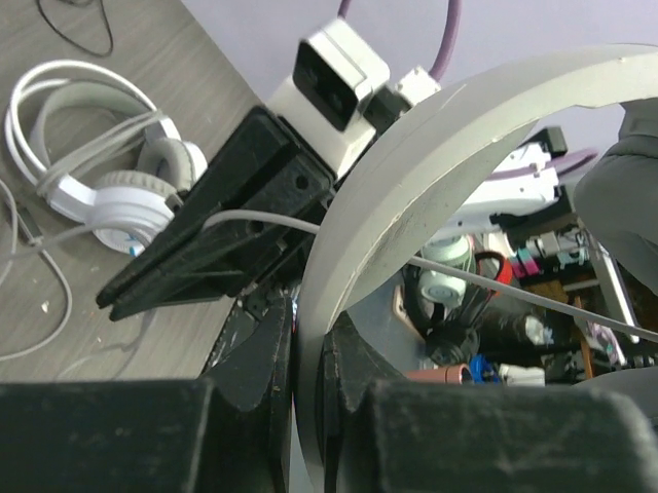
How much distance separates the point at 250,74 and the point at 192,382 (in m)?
0.84

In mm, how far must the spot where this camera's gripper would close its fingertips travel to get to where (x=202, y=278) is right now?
121

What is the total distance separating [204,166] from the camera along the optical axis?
0.51 m

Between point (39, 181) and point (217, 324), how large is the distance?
0.27 m

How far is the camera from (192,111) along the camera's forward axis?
0.66 meters

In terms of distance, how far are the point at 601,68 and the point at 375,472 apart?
0.10m

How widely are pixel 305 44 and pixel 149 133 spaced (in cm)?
40.7

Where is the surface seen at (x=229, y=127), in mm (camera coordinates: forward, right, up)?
(716, -162, 193)

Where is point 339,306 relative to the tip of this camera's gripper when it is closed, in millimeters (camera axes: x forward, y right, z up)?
(-38, 11, 4)

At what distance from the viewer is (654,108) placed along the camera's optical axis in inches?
4.65

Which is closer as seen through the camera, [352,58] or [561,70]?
[561,70]

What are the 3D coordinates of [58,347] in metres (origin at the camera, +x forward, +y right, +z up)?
(0.424, -0.267, -0.100)

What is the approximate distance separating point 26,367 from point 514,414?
1.576ft

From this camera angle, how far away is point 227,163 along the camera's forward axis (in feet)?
0.75

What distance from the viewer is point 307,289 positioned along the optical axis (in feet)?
0.36

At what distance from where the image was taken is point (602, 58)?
0.316 ft

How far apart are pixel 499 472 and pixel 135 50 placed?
0.70 metres

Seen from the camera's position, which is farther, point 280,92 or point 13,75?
point 13,75

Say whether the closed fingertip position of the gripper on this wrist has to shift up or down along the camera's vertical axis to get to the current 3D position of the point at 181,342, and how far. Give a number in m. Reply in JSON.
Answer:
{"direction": "down", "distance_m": 0.099}

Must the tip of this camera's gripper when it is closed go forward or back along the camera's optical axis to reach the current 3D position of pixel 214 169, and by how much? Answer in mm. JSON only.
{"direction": "forward", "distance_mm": 79}

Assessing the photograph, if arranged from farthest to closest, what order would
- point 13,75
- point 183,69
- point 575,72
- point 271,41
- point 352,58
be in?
point 271,41
point 183,69
point 13,75
point 352,58
point 575,72

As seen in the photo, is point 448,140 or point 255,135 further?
point 255,135

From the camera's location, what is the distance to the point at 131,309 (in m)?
0.21

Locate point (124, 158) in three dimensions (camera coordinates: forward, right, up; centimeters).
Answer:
(54.3, -25.5, 11.0)

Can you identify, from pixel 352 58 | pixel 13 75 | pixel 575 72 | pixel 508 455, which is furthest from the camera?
pixel 13 75

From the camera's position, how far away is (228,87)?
741 millimetres

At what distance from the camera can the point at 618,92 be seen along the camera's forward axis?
9.8 centimetres
